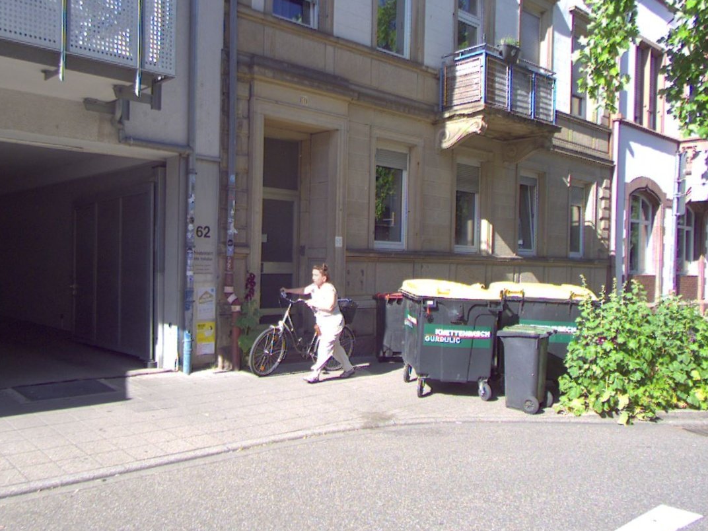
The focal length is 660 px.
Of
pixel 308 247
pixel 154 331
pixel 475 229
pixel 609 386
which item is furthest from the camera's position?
pixel 475 229

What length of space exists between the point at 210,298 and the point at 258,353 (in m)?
1.19

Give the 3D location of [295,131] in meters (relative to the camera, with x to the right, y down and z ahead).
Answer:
(-0.96, -2.08, 10.54)

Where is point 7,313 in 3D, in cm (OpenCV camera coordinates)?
(-759, 102, 1345)

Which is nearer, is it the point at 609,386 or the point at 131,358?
the point at 609,386

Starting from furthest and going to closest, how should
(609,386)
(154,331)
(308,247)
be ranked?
1. (308,247)
2. (154,331)
3. (609,386)

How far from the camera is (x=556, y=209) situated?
51.0ft

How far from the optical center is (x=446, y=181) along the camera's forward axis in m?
12.5

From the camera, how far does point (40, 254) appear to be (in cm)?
1213

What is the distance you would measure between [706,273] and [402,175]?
14886mm

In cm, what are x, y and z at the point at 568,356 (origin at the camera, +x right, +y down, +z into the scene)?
(250, 104, 828)

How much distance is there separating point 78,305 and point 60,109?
14.2 feet

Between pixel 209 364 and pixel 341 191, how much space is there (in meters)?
3.42

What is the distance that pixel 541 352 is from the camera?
7.78 m

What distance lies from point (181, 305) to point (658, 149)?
1574 cm

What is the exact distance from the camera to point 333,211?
34.2 feet

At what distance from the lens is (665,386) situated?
7.91 m

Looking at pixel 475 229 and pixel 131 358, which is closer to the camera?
pixel 131 358

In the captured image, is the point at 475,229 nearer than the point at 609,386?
No

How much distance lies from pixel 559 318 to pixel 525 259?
615 cm

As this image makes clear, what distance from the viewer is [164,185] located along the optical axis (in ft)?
28.2

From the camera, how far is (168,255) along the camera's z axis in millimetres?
8541

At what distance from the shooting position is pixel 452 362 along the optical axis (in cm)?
808
